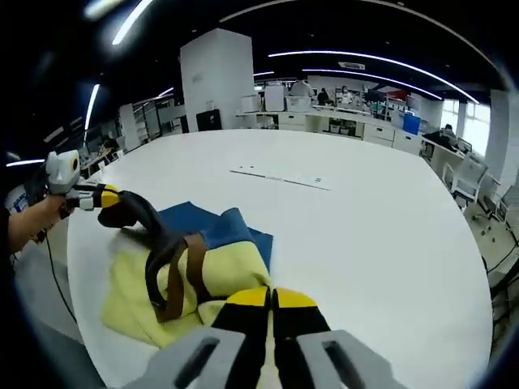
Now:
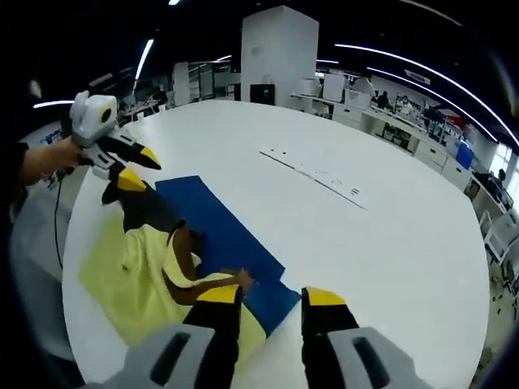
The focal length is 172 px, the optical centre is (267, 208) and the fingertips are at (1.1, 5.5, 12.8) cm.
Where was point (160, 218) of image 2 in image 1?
[172, 239]
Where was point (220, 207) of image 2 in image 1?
[222, 220]
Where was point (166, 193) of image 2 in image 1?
[167, 220]
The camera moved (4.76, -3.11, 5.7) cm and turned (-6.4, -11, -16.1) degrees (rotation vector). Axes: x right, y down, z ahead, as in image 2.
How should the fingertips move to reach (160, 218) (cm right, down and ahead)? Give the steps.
In image 1: (172, 239)
Lens distortion: noticeable, but triangulation still works here
Without the rotation = (172, 239) rotated by (6.4, 11, 16.1) degrees = (210, 197)
Disparity in x = 210 − 160 = 50 px
Pixels from centre = 210 − 267 = -57 px
Depth = (focal length × move right − pixels from centre × move ahead) ÷ disparity = (172 × 4.76 − (-57) × 5.7) ÷ 50 = (818.72 − (-324.9)) ÷ 50 = 1143.62 ÷ 50 = 22.9 cm
Right of the camera ≈ -16.5 cm
Down from the camera ≈ 1.5 cm
From the fingertips = (right, down, depth) − fingertips = (-16.5, 1.5, 22.9) − (1.1, 5.5, 12.8) = (-17.6, -4.0, 10.1) cm
Between the fingers? no
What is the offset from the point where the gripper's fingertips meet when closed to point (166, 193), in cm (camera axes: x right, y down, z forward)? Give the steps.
In image 1: (167, 220)
Lens distortion: noticeable, but triangulation still works here
Without the rotation = (167, 220) rotated by (6.4, 11, 16.1) degrees = (209, 179)
Disparity in x = 209 − 166 = 43 px
Pixels from centre = 209 − 267 = -58 px
Depth = (focal length × move right − pixels from centre × move ahead) ÷ disparity = (172 × 4.76 − (-58) × 5.7) ÷ 43 = (818.72 − (-330.6)) ÷ 43 = 1149.32 ÷ 43 = 26.7 cm
Right of the camera ≈ -17.9 cm
Down from the camera ≈ -2.7 cm
From the fingertips = (right, down, depth) − fingertips = (-17.9, -2.7, 26.7) − (1.1, 5.5, 12.8) = (-19.0, -8.2, 13.9) cm
Between the fingers? no
